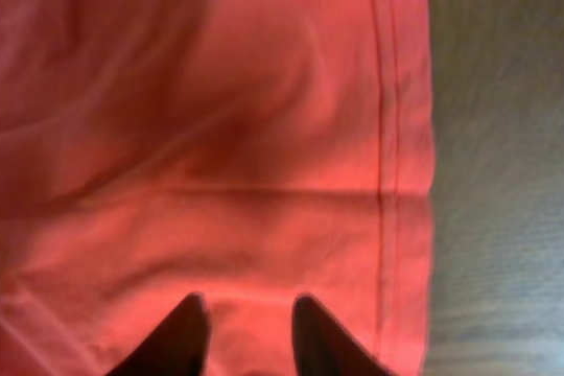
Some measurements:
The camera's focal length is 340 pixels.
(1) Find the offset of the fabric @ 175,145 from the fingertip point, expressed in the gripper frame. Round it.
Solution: 2 in to the left, 1 in up, 4 in forward.
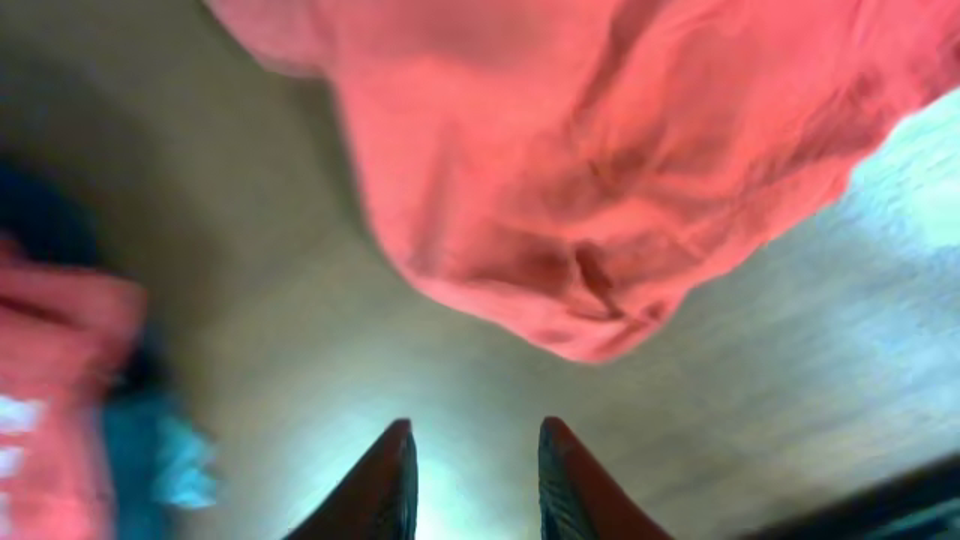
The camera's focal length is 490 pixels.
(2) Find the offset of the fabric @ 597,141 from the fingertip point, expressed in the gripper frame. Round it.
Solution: 2 in to the right, 1 in up, 7 in forward.
